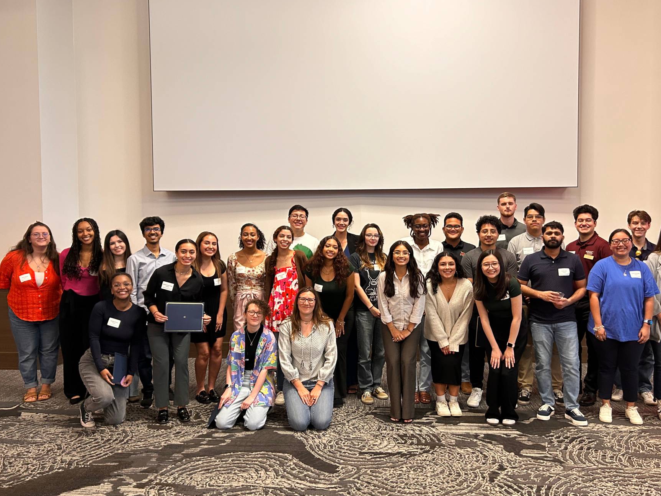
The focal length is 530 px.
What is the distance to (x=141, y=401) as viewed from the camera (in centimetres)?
447

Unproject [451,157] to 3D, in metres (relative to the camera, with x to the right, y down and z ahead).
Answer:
(1.41, -1.05, 6.12)

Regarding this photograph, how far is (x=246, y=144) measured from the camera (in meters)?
6.29

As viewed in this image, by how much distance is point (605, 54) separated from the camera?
6067 millimetres

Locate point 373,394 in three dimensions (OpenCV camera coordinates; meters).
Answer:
(0.39, 1.31, 4.69)

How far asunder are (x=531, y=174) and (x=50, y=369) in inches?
210

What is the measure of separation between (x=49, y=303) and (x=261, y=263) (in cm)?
193

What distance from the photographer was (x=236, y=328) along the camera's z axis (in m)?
4.31

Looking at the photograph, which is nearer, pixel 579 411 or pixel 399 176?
pixel 579 411

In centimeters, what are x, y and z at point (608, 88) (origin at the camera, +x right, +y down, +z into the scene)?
(321, -184, 606)

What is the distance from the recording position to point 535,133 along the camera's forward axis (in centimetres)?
601

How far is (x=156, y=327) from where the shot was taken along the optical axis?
411 cm

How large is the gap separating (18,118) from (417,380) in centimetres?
522

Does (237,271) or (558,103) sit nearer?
(237,271)

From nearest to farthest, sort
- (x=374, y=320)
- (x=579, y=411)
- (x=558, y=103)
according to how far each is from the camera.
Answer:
(x=579, y=411) < (x=374, y=320) < (x=558, y=103)

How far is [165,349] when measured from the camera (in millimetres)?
4108

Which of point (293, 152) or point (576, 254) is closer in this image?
point (576, 254)

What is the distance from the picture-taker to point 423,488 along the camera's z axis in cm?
288

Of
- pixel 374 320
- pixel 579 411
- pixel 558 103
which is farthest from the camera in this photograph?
pixel 558 103

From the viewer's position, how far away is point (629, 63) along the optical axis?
19.8 ft

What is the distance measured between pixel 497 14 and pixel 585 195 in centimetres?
231

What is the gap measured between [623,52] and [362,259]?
417 cm

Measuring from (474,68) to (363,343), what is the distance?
11.5 ft
